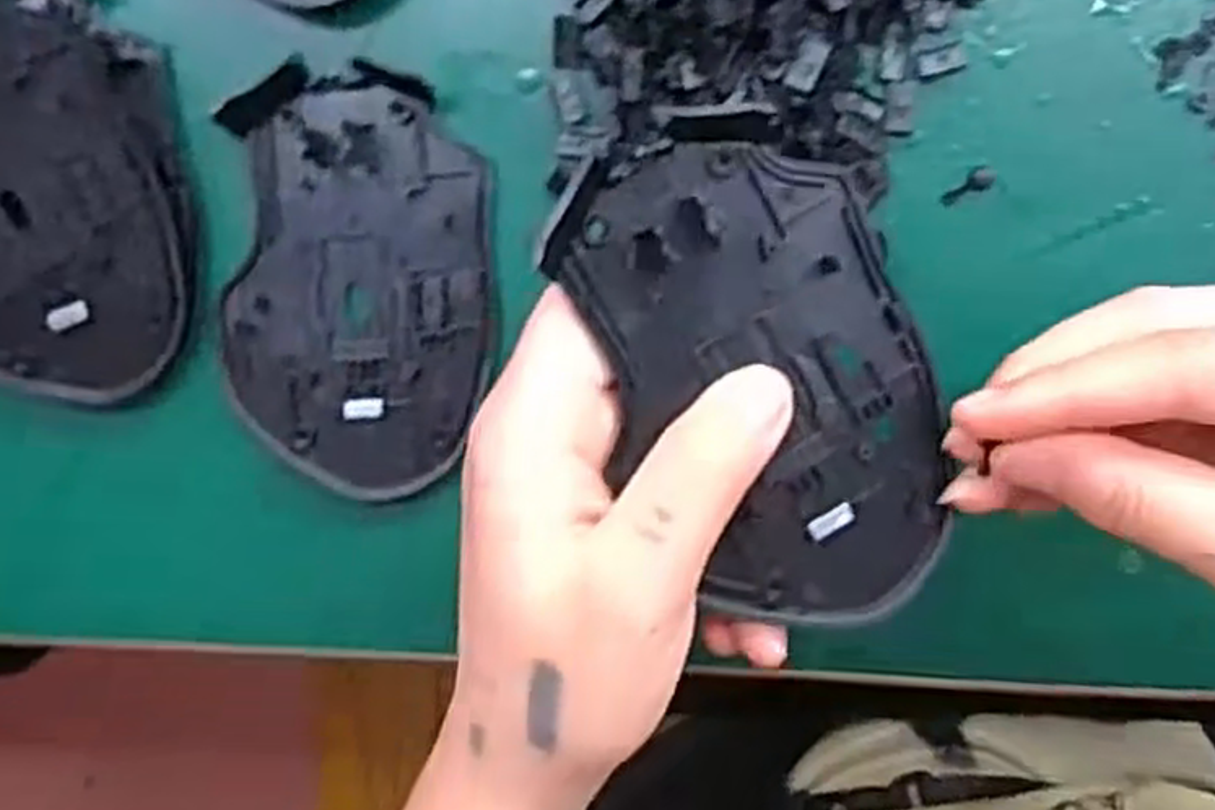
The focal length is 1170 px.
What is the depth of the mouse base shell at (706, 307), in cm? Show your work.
Opposite edges: (680, 137), (836, 626)
Physical size ≈ 11.1 cm
Size in the image = √((836 - 680)² + (626 - 137)²) = 513 px
Distance = focal length × physical size / size in the image = 1170 × 11.1 / 513 = 25.3 cm
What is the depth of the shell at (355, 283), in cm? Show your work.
Opposite edges: (355, 63), (366, 504)
Physical size ≈ 12.1 cm
Size in the image = √((366 - 355)² + (504 - 63)²) = 441 px
Distance = focal length × physical size / size in the image = 1170 × 12.1 / 441 = 32.1 cm
